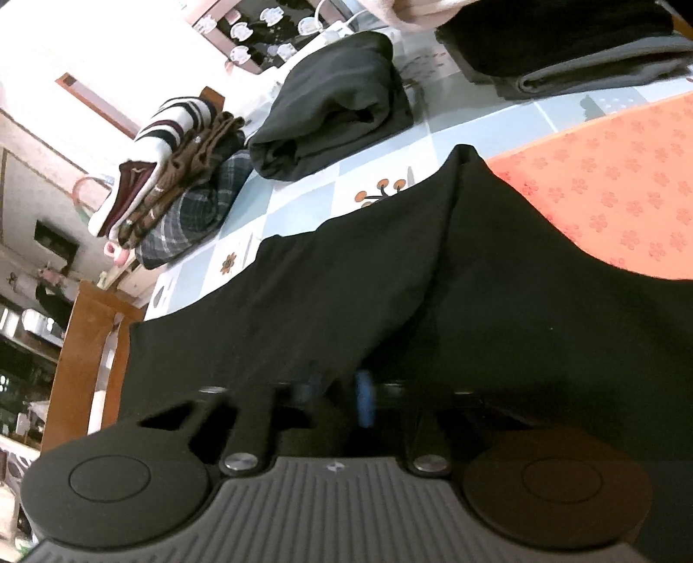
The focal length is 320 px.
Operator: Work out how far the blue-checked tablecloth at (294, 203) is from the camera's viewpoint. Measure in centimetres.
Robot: 32 centimetres
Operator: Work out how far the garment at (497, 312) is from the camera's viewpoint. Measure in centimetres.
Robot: 14 centimetres
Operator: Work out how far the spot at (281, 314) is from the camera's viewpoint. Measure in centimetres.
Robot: 23 centimetres
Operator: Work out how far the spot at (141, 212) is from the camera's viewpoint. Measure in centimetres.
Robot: 38 centimetres
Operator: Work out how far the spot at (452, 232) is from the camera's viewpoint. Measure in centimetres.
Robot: 17 centimetres
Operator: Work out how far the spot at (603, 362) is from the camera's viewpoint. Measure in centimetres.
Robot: 10 centimetres
